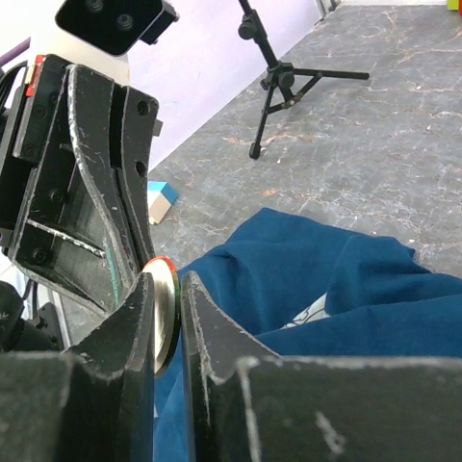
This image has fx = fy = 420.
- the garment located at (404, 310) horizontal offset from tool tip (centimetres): right by 16.2
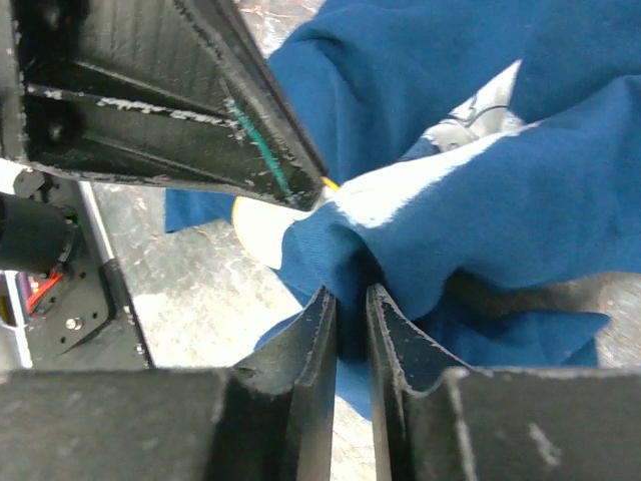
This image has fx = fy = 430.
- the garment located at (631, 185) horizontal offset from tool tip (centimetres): right by 12.7
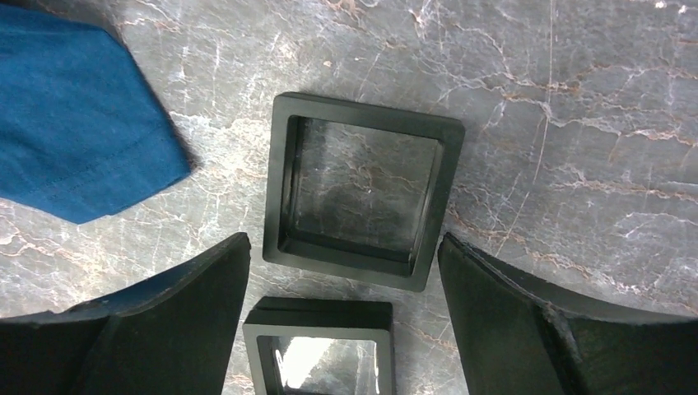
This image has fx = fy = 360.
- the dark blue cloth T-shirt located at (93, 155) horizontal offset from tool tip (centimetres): left by 12.3
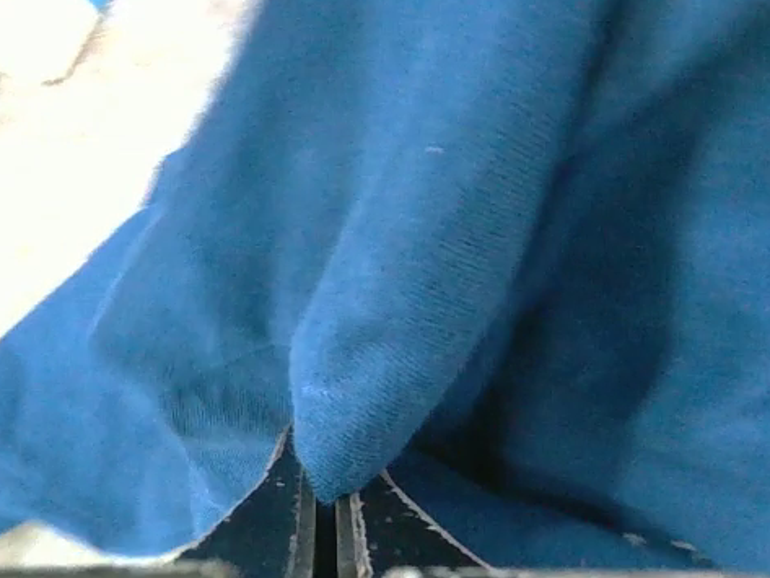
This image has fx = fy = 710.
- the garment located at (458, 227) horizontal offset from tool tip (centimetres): right by 2.2
